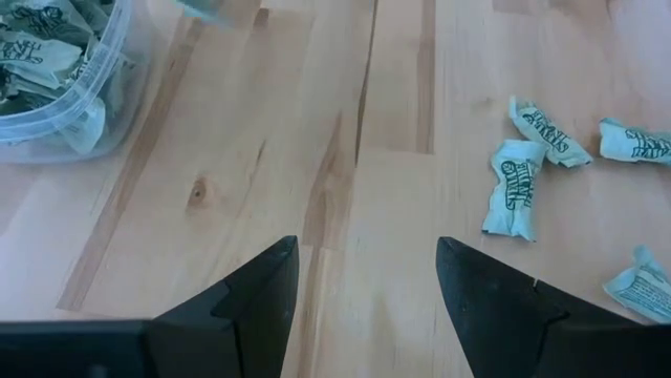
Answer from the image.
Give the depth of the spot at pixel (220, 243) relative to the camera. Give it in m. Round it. 0.17m
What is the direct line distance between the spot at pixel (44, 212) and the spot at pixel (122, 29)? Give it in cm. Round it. 11cm
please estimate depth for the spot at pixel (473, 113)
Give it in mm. 210mm
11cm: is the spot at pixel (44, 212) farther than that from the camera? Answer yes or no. yes
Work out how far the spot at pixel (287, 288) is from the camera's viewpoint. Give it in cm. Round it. 9cm
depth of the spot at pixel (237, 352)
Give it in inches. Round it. 2in
